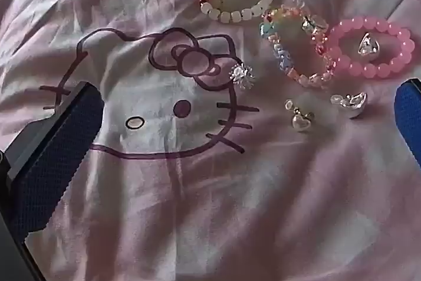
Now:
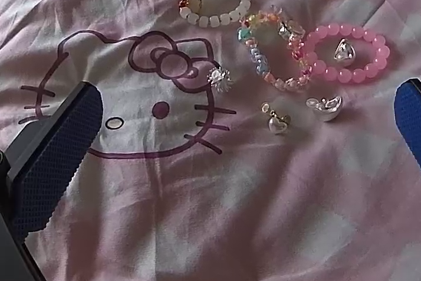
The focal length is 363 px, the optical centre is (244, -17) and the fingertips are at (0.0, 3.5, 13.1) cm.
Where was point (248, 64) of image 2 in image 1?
[271, 60]
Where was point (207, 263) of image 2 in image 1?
[228, 265]
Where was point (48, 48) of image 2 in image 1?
[66, 47]
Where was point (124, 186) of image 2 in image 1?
[145, 187]
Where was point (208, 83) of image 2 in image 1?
[230, 80]
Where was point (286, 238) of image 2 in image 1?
[308, 239]
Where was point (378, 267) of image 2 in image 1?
[401, 269]
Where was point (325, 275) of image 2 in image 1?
[348, 277]
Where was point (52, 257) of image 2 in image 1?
[71, 259]
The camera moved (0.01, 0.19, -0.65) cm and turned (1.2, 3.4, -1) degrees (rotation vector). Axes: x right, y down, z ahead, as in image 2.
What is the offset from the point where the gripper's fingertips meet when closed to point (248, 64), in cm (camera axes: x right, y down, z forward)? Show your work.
In image 1: (271, 60)
Lens distortion: small
With the camera's turn undone = (271, 60) rotated by (-1.2, -3.4, 1) degrees = (248, 68)
Parallax in y = 68 − 64 = 4 px, too small to triangulate
Estimated depth ≈ 30.0 cm
Right of the camera = (x − centre x) × depth / focal length = (248 − 244) × 30.0 / 363 = 0.3 cm
Down from the camera = (y − centre y) × depth / focal length = (64 − (-17)) × 30.0 / 363 = 6.7 cm
Offset = (right, down, depth) − fingertips = (0.3, 6.7, 30.0) − (0.0, 3.5, 13.1) = (0.3, 3.2, 16.9) cm
Between the fingers? no
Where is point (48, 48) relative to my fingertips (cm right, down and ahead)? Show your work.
In image 1: (66, 47)
Lens distortion: too large to triangulate
Estimated depth ≈ 28.5 cm
Right of the camera ≈ -17.4 cm
Down from the camera ≈ 5.7 cm
Offset = (right, down, depth) − fingertips = (-17.4, 5.7, 28.5) − (0.0, 3.5, 13.1) = (-17.4, 2.2, 15.4) cm
Between the fingers? no
